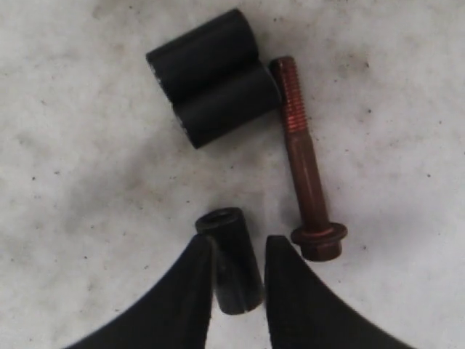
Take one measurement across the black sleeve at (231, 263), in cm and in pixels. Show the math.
True size ≈ 3.6 cm
Opposite edges: (216, 210), (246, 311)
Apparent size = √((246 - 216)² + (311 - 210)²) = 105 px
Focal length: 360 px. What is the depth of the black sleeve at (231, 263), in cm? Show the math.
Distance = focal length · true size / apparent size = 360 · 3.6 / 105 = 12.3 cm
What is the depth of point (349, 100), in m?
0.135
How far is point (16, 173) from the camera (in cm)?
12.5
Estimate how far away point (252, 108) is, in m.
0.116
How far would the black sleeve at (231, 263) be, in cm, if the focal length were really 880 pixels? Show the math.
Distance = focal length · true size / apparent size = 880 · 3.6 / 105 = 30.2 cm
